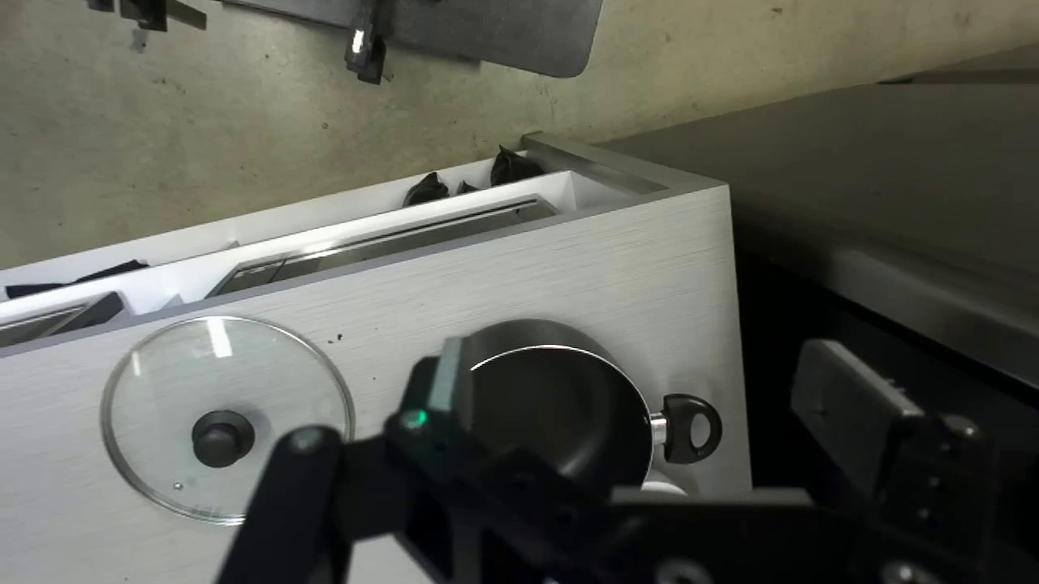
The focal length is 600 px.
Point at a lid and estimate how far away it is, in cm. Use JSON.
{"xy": [222, 382], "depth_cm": 62.7}
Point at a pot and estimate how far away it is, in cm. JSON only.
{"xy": [553, 400], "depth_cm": 68.1}
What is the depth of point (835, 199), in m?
0.720
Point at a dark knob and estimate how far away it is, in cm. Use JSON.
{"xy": [222, 432], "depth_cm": 58.4}
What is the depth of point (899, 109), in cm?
113.5
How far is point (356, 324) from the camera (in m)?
0.633
